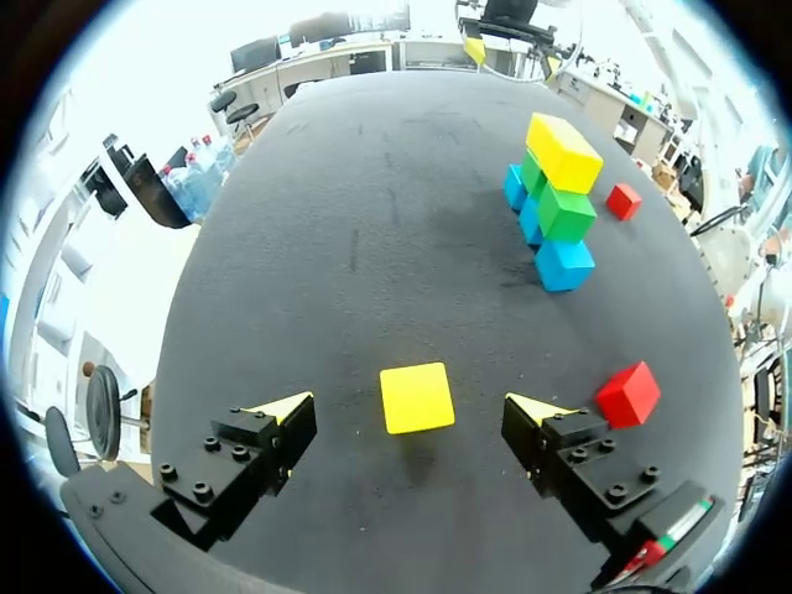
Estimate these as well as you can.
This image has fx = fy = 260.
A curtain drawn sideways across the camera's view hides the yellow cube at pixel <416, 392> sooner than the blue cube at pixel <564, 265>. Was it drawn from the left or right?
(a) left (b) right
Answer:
a
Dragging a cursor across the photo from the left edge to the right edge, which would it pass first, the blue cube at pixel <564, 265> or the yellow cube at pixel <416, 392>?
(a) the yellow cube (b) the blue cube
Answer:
a
